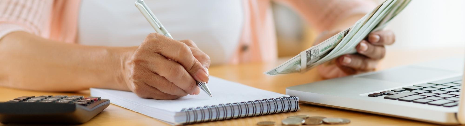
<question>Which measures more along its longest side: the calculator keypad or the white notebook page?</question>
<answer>the white notebook page</answer>
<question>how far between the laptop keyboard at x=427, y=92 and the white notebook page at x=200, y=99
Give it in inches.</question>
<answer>10.9 in</answer>
